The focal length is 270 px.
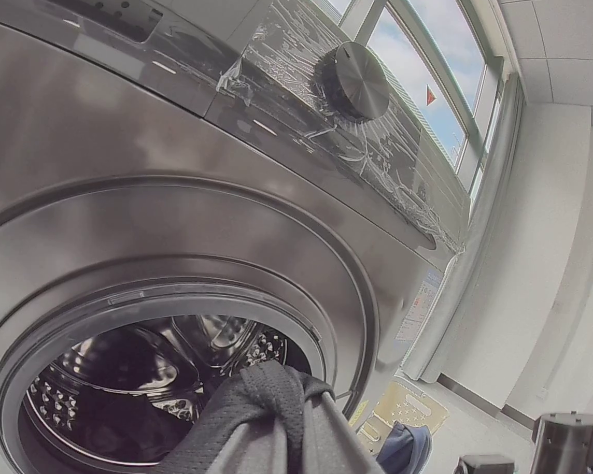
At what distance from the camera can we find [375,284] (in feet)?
0.885

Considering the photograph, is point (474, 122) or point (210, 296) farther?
point (474, 122)

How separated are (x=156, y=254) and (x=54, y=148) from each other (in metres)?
0.083

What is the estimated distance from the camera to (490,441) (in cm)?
123.5

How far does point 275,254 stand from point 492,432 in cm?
223.8

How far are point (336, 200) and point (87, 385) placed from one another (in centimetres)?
57.2

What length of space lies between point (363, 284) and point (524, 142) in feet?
9.445

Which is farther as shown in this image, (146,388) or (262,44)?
(146,388)

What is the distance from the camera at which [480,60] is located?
1.842 meters

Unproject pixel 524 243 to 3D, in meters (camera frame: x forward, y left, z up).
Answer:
(1.859, -1.913, -0.049)

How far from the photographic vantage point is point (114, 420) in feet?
0.960

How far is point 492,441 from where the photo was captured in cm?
123.1

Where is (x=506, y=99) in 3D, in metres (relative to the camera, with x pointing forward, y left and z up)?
(1.971, -1.971, 1.285)

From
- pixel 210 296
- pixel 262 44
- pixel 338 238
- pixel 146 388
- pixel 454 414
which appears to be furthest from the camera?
pixel 454 414

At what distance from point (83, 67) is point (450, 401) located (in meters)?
2.527

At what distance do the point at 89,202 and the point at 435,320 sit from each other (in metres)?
2.237

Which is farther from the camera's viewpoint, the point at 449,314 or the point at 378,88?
the point at 449,314

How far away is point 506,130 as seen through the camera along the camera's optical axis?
6.367 feet

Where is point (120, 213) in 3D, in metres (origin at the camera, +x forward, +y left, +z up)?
(0.134, 0.099, 0.014)

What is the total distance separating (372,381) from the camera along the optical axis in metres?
0.335

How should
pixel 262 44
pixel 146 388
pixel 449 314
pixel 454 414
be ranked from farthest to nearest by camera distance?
pixel 449 314, pixel 454 414, pixel 146 388, pixel 262 44

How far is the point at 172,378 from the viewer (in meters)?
0.512

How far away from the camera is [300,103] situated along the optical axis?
0.161 metres
